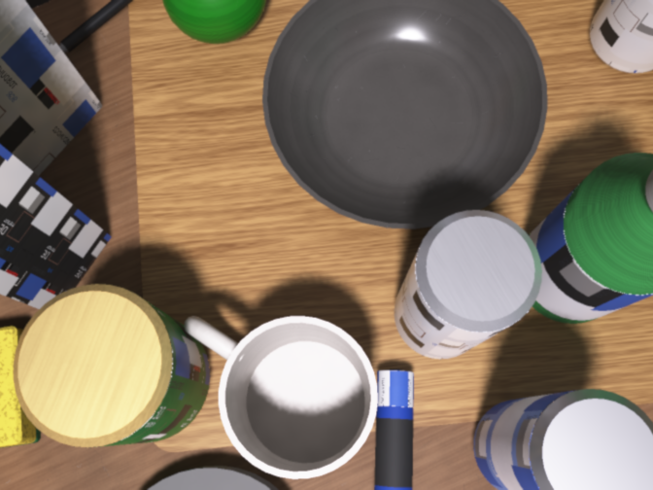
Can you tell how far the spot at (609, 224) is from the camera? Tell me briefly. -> I'd estimate 318 mm.
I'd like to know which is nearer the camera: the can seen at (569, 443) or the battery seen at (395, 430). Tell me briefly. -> The can is in front.
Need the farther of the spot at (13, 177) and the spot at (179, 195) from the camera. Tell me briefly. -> Probably the spot at (179, 195).
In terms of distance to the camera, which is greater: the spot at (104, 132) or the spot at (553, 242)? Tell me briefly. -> The spot at (104, 132), I'd say.
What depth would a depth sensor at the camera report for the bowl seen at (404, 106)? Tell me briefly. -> 468 mm, roughly.
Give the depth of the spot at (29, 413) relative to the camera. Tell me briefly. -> Close to 323 mm.
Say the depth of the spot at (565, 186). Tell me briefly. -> The camera is 458 mm from the spot at (565, 186).
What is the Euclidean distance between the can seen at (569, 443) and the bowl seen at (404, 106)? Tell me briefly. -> Around 246 mm.
